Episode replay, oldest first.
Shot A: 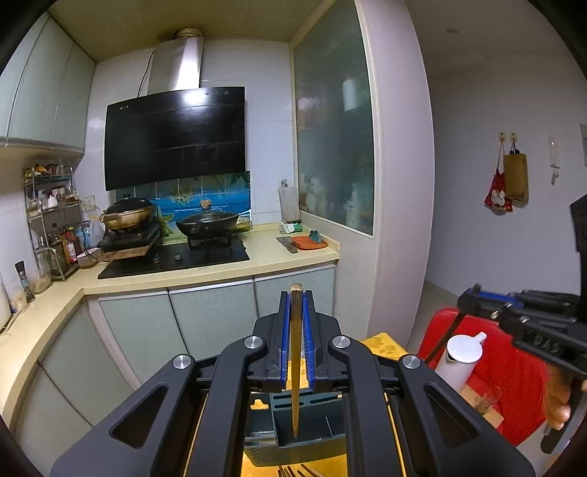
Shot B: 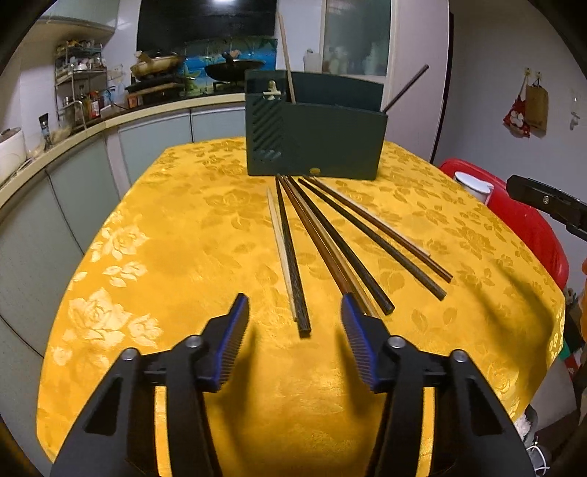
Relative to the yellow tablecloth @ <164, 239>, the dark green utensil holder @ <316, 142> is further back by 9.3cm.
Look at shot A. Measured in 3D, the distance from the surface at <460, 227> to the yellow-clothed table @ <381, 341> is 169.9cm.
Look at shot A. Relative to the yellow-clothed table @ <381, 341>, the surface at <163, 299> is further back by 22.2cm.
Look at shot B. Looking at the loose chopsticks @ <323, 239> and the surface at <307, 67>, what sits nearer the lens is the loose chopsticks @ <323, 239>.
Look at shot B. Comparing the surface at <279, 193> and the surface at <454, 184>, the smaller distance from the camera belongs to the surface at <279, 193>.
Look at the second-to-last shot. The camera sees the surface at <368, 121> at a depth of 68.2cm.
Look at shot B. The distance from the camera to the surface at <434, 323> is 14.7cm.
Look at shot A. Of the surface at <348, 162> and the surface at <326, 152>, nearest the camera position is the surface at <348, 162>.
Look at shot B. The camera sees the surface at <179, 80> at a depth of 83.7cm.
